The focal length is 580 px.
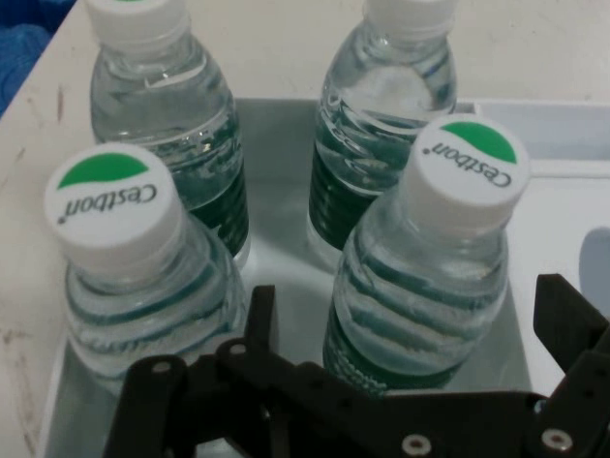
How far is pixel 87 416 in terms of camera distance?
26.5cm

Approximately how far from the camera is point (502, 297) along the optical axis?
199mm

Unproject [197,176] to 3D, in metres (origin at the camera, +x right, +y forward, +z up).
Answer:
(-0.044, 0.241, 0.022)

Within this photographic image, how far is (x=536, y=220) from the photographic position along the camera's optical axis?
0.936ft

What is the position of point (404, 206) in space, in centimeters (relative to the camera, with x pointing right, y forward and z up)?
(2.9, 17.2, 0.7)

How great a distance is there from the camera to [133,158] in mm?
153

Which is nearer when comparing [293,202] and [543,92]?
[293,202]

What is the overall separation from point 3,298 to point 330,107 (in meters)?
0.225

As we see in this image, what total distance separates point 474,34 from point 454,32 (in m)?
0.016

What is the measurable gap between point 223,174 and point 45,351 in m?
0.157

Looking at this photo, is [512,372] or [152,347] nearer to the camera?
[152,347]

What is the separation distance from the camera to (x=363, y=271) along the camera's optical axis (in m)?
0.194

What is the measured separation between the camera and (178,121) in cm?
22.3

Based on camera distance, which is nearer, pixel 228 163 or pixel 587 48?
pixel 228 163

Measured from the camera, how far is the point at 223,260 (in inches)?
7.60

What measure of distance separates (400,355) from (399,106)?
9.5 cm

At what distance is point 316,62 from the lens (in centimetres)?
45.4

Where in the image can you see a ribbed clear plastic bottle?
[422,286]
